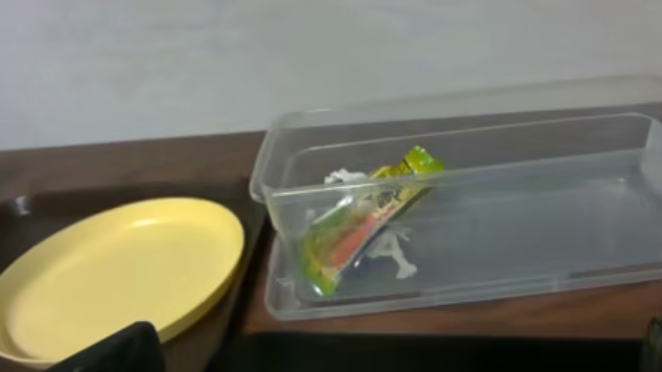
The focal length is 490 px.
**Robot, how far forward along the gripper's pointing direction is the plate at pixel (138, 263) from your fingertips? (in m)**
0.263 m.

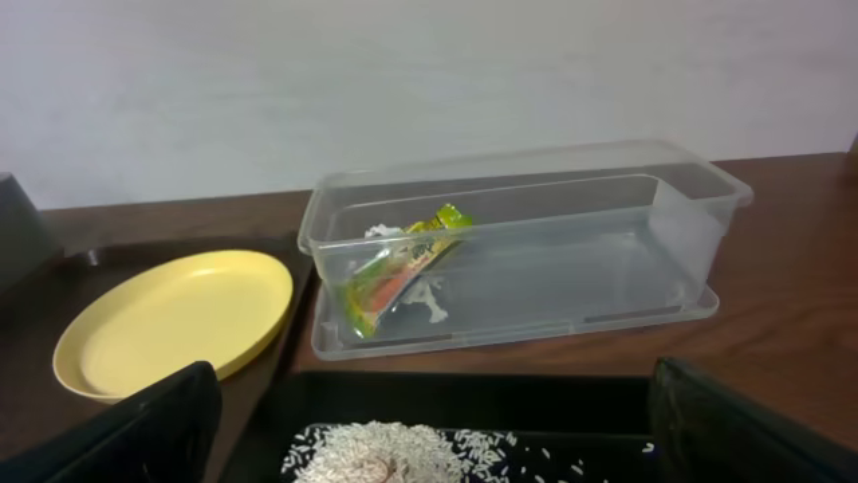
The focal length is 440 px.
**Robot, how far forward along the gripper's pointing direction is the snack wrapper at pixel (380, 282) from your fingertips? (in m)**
0.219 m.

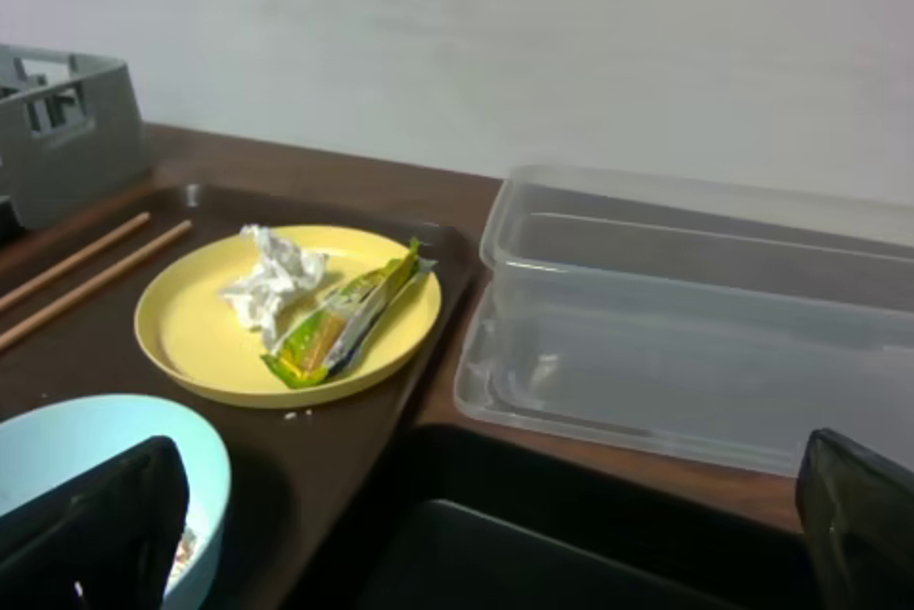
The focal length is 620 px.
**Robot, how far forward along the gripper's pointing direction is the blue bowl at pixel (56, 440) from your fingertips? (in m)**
0.132 m.

